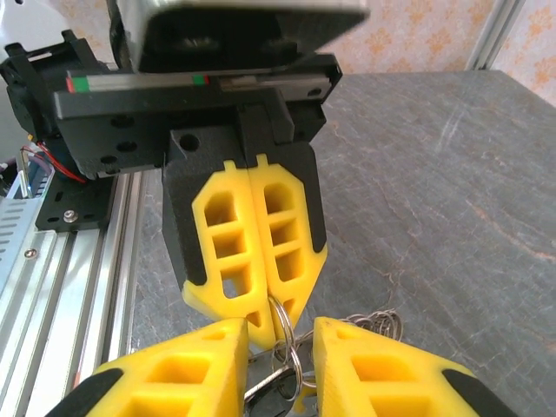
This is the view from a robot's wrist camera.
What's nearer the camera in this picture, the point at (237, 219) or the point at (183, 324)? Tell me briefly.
The point at (237, 219), by the look of it.

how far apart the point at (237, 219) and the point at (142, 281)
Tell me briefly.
About 24.3 cm.

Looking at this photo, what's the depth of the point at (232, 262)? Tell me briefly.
Maybe 11.0 cm.

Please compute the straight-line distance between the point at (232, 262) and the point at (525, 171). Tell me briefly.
Approximately 51.2 cm.

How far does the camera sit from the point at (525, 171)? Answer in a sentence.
The point at (525, 171) sits about 47.1 cm away.

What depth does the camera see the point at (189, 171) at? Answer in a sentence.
Its depth is about 10.6 cm.

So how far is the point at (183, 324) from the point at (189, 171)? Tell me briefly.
Just about 22.1 cm.

